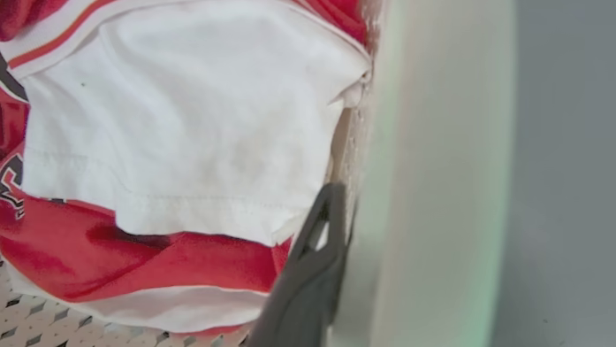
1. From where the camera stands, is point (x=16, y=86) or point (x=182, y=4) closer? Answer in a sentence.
Pretty sure it's point (x=182, y=4).
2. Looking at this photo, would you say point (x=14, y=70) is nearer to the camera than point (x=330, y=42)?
no
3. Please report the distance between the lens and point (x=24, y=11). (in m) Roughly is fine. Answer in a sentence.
The camera is 0.20 meters from point (x=24, y=11).
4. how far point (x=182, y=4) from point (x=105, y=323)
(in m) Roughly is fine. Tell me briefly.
0.16 meters or so.
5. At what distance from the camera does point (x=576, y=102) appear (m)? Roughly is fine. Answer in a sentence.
It's about 0.21 meters away.
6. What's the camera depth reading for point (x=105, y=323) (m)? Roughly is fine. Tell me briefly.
0.23 meters or so.
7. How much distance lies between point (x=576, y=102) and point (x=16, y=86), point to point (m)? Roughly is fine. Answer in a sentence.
I'd say 0.27 meters.
